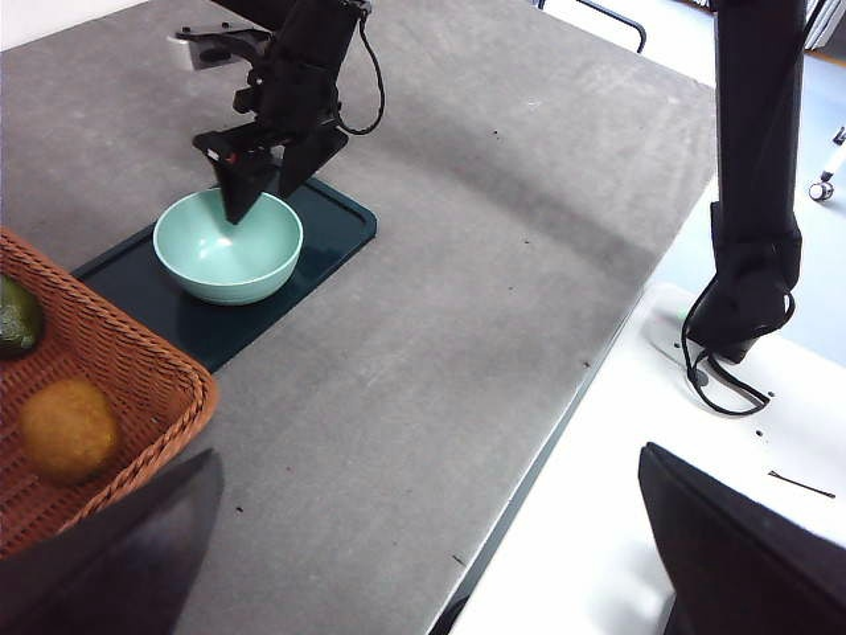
| claw tip to the green fruit distance (centimetres) | 43.9 |
| side offset from the fingertips to the basket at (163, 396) (centimetres; positive means right) | -19.7 |
| forward gap from the fingertips along the gripper's axis to the basket (centimetres) | 28.6 |
